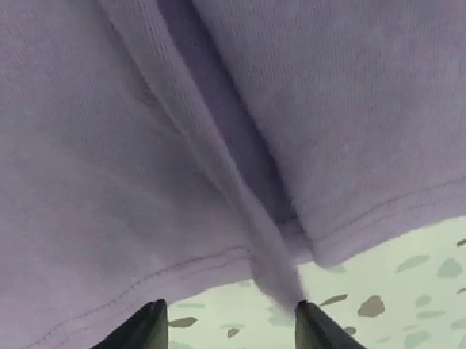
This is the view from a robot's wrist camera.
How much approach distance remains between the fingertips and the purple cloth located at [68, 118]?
0.014 meters.
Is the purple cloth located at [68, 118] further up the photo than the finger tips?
Yes.
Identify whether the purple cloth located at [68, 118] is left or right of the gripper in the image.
Left.
